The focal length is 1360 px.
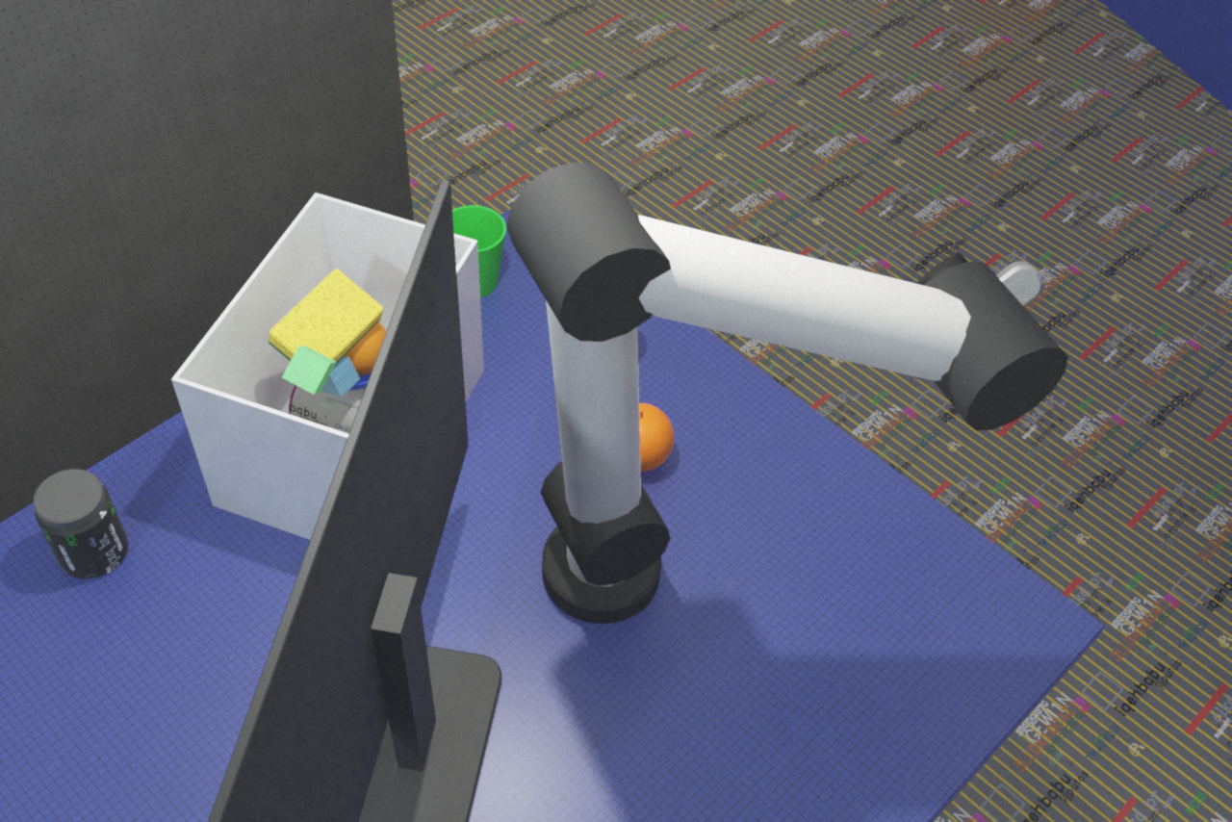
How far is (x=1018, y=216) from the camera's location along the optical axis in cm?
325.9

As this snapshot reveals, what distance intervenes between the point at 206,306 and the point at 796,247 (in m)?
1.581

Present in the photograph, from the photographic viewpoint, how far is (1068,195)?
3.313 meters

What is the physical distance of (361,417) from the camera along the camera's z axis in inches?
39.60

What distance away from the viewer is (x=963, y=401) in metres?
1.119

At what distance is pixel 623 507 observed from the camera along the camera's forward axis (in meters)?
1.337

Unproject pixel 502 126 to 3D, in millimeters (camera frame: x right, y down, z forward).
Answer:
(-282, -710, 3386)

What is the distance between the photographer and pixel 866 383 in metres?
2.904

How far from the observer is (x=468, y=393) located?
163.8cm

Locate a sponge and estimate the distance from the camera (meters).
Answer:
(327, 319), 1.466 meters

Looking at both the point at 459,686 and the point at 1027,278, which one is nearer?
the point at 1027,278

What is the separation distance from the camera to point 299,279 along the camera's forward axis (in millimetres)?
1557

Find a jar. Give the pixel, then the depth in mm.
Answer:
[80,524], 1388 mm

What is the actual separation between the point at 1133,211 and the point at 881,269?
0.681 metres

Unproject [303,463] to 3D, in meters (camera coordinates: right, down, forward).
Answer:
(-0.319, 0.054, 1.387)

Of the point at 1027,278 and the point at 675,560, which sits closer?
the point at 1027,278

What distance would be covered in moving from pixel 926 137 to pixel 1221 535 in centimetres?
126.6

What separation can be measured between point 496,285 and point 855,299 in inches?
29.38

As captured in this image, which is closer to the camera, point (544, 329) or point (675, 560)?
point (675, 560)
